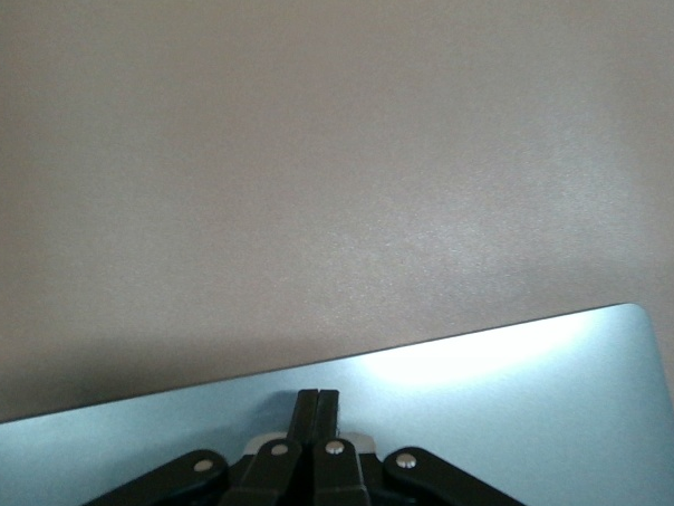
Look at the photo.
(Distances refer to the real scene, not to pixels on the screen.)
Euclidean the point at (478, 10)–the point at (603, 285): 6 inches
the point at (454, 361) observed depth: 8 inches
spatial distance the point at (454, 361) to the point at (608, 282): 4 inches
